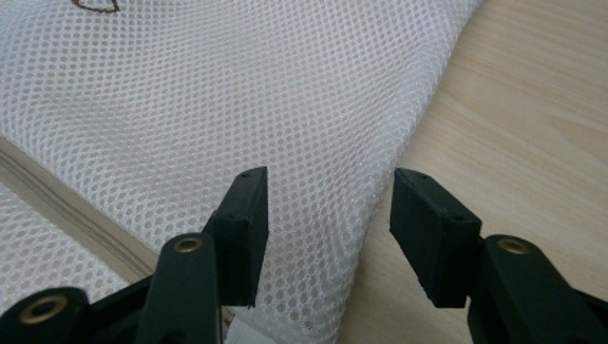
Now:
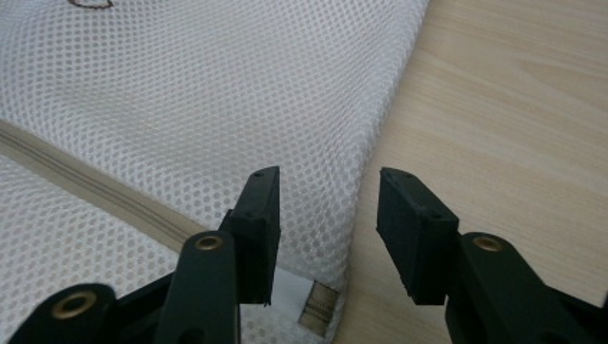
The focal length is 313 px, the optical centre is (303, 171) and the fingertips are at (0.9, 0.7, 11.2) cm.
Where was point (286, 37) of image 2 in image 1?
[299, 63]
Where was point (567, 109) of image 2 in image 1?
[596, 176]
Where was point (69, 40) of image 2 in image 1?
[66, 44]
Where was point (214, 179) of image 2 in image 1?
[202, 201]
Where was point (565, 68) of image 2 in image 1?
[597, 128]
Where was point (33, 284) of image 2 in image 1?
out of view
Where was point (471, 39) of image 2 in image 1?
[497, 86]
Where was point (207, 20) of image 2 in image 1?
[217, 35]
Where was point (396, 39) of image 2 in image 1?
[422, 71]
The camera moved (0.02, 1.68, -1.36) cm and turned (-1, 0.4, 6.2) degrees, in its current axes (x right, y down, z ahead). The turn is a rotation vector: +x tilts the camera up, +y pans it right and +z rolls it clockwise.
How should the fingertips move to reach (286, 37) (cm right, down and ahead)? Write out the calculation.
Same point in image 1: (299, 63)
Lens distortion: small
Corrected for the turn = (299, 63) rotated by (1, -0.4, -6.2) degrees = (285, 58)
Disparity in y = 58 - 37 = 21 px
Pixels from centre = 58 - 171 = -113 px
Depth = (focal length × move down - pixels from centre × move ahead) / disparity = (313 × 1.68 - (-113) × (-1.36)) / 21 = (525.84 - 153.68) / 21 = 372.16 / 21 = 17.7 cm
Right of the camera = (x - centre x) × depth / focal length = (286 - 303) × 17.7 / 313 = -1.0 cm
Down from the camera = (y - centre y) × depth / focal length = (37 - 171) × 17.7 / 313 = -7.6 cm
Offset = (right, down, depth) - fingertips = (-1.0, -7.6, 17.7) - (0.9, 0.7, 11.2) = (-1.9, -8.3, 6.5) cm
Between the fingers? no
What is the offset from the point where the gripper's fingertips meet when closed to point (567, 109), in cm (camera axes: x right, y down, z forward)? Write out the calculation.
Same point in image 1: (596, 176)
Lens distortion: small
Corrected for the turn = (596, 176) rotated by (1, -0.4, -6.2) degrees = (591, 139)
Disparity in y = 139 - 109 = 30 px
Pixels from centre = 139 - 171 = -32 px
Depth = (focal length × move down - pixels from centre × move ahead) / disparity = (313 × 1.68 - (-32) × (-1.36)) / 30 = (525.84 - 43.52) / 30 = 482.32 / 30 = 16.1 cm
Right of the camera = (x - centre x) × depth / focal length = (567 - 303) × 16.1 / 313 = 13.6 cm
Down from the camera = (y - centre y) × depth / focal length = (109 - 171) × 16.1 / 313 = -3.2 cm
Offset = (right, down, depth) - fingertips = (13.6, -3.2, 16.1) - (0.9, 0.7, 11.2) = (12.7, -3.9, 4.9) cm
Between the fingers? no
